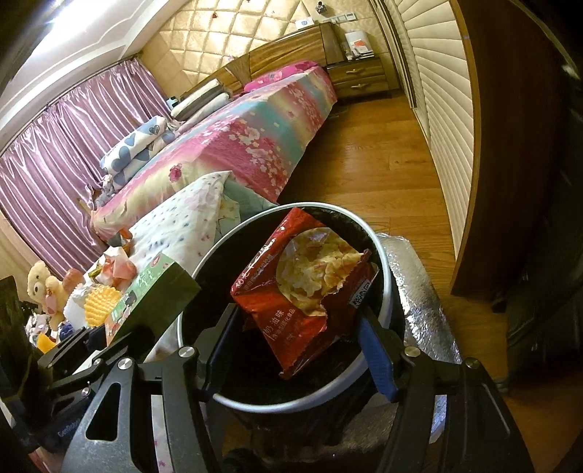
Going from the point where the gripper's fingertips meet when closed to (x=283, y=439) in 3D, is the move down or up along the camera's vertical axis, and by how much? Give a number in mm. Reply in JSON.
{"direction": "down", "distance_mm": 108}

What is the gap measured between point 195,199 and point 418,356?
14.35 inches

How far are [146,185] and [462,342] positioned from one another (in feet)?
4.053

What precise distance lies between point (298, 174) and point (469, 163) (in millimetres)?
962

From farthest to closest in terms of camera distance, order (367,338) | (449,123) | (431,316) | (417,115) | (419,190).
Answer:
(417,115)
(419,190)
(449,123)
(431,316)
(367,338)

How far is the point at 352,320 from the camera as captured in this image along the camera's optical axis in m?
0.110

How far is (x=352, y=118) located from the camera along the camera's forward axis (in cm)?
153.2

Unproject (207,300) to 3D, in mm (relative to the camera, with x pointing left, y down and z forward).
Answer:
(99, 55, 232)

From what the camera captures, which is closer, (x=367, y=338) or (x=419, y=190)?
(x=367, y=338)

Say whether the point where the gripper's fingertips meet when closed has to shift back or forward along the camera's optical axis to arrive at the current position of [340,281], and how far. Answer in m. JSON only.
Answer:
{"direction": "back", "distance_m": 0.020}

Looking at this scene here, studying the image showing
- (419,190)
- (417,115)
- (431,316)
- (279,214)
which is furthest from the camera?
(417,115)

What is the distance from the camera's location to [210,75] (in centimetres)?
201.4

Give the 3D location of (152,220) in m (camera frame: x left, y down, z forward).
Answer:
(0.296, -0.063, 0.392)

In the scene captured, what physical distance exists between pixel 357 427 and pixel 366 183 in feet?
3.142

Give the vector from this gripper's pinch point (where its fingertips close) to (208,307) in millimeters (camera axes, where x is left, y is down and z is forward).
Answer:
(98, 26, 101)

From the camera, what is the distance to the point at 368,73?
1501 millimetres

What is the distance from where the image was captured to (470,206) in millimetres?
326

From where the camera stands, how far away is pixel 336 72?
1592 millimetres

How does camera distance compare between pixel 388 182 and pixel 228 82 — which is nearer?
pixel 388 182

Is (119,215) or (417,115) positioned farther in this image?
(417,115)

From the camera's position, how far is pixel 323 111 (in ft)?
4.620

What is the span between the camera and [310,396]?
11.7 cm

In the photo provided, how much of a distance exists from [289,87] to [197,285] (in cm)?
137.8

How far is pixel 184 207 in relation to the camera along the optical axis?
0.334 m

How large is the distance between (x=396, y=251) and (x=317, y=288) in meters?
0.400

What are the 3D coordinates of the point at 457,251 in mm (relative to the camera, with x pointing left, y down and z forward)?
(-482, 1, 554)

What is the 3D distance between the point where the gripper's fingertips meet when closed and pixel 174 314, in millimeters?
89
